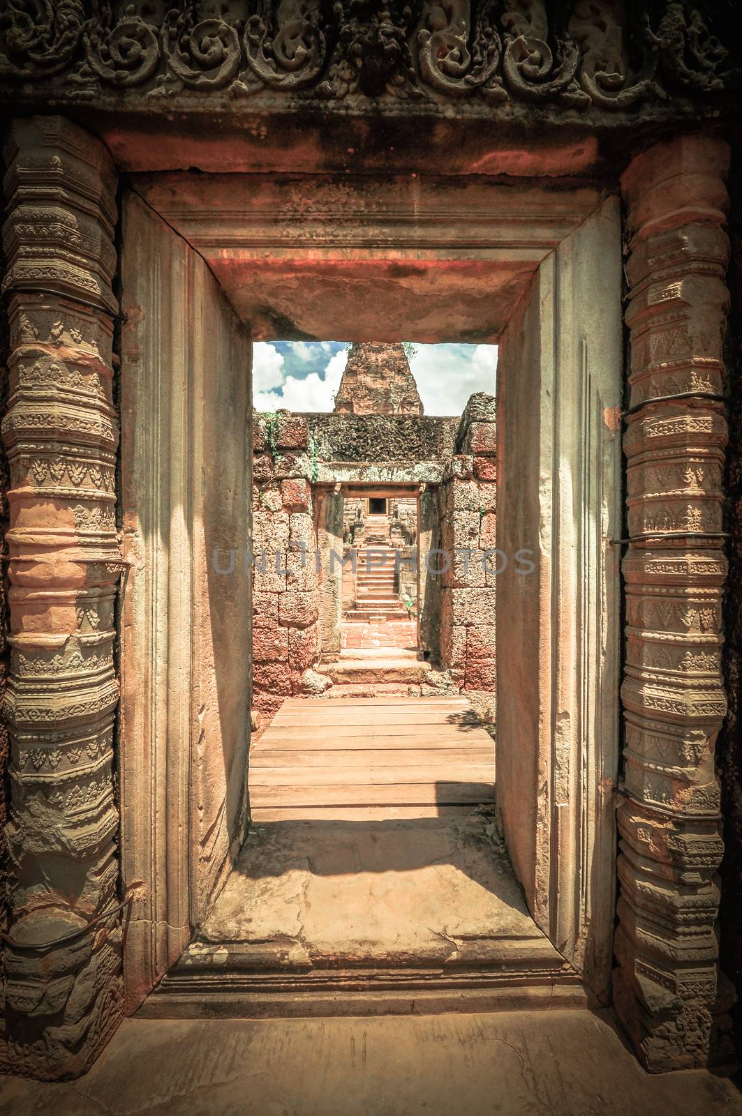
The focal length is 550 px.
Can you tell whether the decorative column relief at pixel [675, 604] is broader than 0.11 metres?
yes
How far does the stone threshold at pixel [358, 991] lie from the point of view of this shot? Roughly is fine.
1.7 metres
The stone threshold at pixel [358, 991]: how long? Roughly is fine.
1.3 metres
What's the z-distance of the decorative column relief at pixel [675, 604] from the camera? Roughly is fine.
1.5 metres
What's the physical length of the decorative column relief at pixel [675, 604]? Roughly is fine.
2.6 metres
